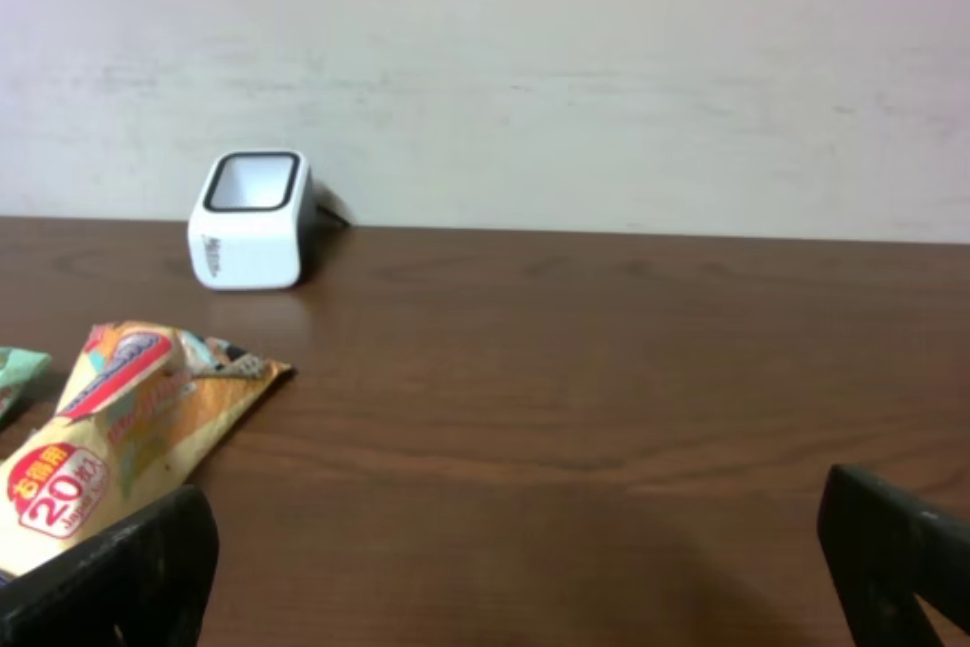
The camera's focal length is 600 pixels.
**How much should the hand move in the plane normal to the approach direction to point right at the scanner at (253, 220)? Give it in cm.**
left: 20.1, down: 5.4

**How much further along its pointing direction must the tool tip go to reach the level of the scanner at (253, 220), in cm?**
38.3

